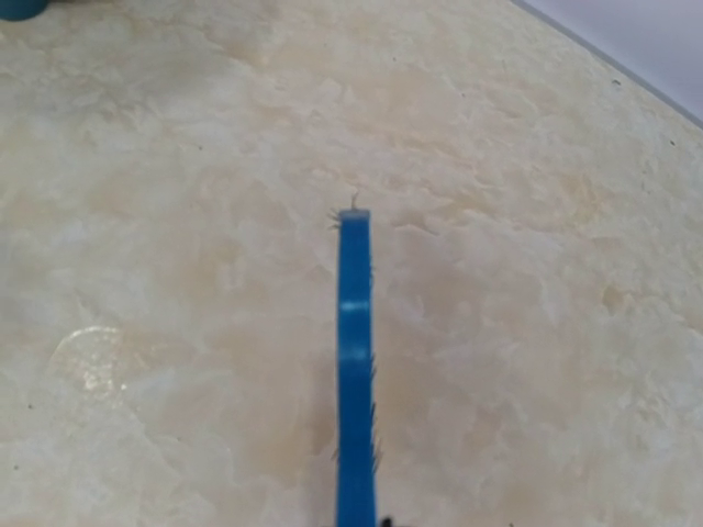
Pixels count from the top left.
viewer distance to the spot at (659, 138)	42.8 cm
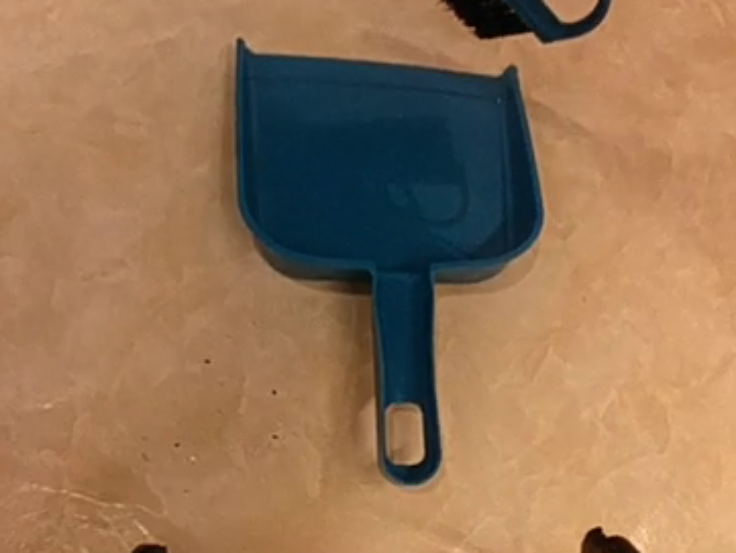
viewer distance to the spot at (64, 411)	23.1 cm
